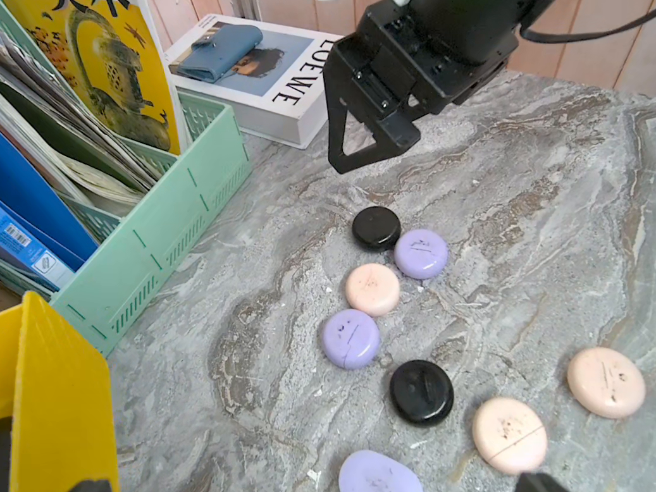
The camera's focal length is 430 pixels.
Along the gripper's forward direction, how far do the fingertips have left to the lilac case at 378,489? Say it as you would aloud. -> thirteen centimetres
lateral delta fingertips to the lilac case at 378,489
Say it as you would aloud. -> right: four centimetres
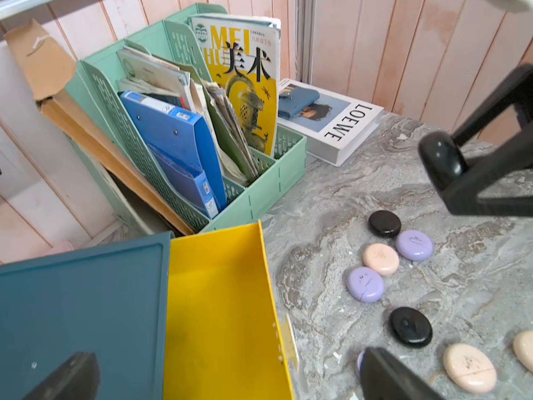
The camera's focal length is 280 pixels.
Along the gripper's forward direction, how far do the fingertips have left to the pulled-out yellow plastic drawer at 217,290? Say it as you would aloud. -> fifteen centimetres
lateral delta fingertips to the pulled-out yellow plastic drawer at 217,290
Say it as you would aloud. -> left: one centimetre
